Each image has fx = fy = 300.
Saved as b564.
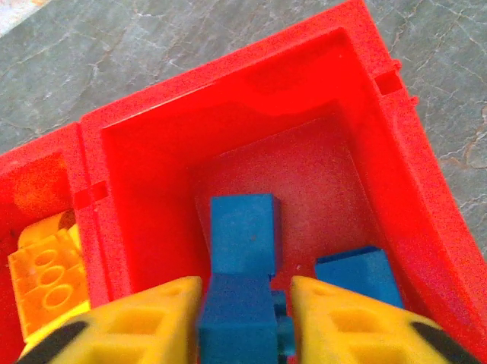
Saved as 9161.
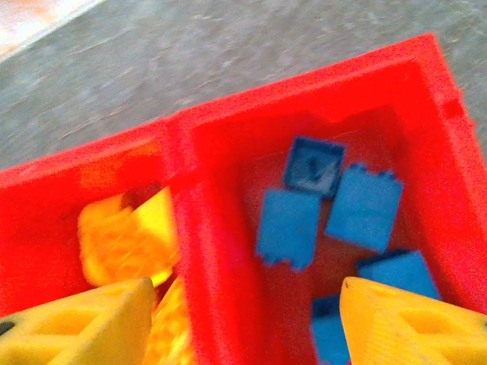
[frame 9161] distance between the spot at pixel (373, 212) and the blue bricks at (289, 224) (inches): 1.8
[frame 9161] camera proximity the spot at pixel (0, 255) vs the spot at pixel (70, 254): spot at pixel (0, 255)
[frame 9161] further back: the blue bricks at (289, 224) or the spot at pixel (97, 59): spot at pixel (97, 59)
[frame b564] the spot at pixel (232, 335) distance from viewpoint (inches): 2.7
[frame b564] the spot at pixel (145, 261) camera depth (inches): 4.6
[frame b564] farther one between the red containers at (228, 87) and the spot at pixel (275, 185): spot at pixel (275, 185)
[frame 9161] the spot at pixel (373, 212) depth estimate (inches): 6.2
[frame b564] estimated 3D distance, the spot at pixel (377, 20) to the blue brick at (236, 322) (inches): 7.5
